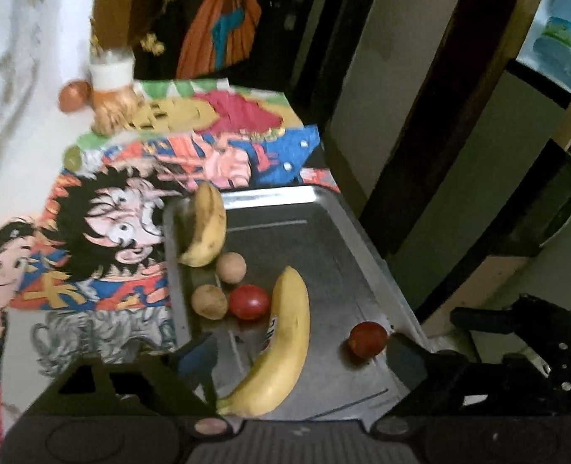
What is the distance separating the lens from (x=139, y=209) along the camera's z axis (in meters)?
0.312

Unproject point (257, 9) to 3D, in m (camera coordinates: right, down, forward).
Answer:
(-0.131, -0.955, 1.072)

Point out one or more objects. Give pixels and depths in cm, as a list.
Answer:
- red tomato (249, 302): 23.6 cm
- brownish round fruit (209, 302): 23.0 cm
- pale tan round fruit (230, 267): 25.8 cm
- long clean yellow banana (284, 343): 20.5 cm
- shorter brown-spotted banana (204, 231): 27.2 cm

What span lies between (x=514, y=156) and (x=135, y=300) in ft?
2.569

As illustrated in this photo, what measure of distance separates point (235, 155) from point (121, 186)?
0.505ft

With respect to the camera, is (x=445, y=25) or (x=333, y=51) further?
(x=333, y=51)

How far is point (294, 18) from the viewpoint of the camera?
1594 millimetres

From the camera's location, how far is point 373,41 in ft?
4.197

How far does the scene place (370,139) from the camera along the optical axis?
4.397 feet

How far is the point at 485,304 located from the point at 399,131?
0.724m

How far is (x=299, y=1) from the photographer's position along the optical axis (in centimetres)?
184.3

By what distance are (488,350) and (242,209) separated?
1.020 metres

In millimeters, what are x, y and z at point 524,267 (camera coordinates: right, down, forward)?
(751, 92, 760)

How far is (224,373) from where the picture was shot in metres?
0.209

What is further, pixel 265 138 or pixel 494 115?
pixel 494 115

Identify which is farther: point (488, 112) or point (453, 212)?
point (453, 212)

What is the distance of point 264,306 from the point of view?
0.240 m

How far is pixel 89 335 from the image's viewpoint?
7.81 inches
